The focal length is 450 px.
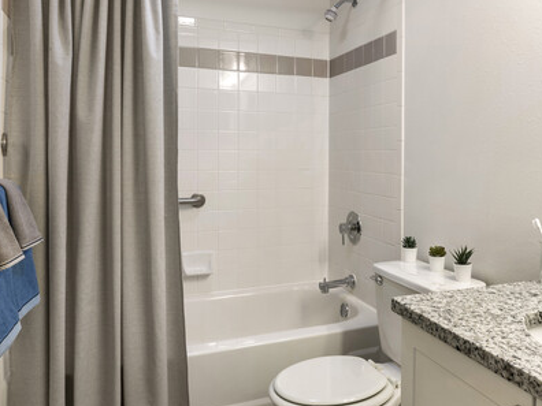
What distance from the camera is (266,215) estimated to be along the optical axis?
9.39ft

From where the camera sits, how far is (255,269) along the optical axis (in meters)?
2.85

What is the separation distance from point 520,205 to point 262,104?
69.3 inches

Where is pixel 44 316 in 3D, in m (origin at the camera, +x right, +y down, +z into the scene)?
(-0.80, 0.40, 1.75)

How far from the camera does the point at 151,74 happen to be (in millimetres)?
1785

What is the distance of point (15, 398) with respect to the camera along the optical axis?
1.76m

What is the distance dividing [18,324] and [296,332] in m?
1.14

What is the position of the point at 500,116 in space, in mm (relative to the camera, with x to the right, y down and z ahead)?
(806, -303, 1476)

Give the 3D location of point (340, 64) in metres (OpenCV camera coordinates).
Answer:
(0.44, -0.87, 2.73)

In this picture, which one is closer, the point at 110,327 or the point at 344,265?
the point at 110,327

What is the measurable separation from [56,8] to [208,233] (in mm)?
1428

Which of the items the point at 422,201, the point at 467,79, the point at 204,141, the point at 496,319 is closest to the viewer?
the point at 496,319

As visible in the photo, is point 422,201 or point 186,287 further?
point 186,287

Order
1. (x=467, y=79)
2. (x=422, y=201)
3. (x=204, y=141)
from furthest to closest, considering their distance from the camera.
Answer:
(x=204, y=141), (x=422, y=201), (x=467, y=79)

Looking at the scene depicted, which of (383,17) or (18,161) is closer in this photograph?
(18,161)

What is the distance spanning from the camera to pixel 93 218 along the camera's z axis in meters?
1.77

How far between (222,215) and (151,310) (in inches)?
39.9

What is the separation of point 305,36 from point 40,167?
180cm

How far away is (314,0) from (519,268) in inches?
84.9

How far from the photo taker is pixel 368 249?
95.2 inches

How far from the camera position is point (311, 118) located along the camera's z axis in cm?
289

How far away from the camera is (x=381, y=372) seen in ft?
5.42

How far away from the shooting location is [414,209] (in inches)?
79.7
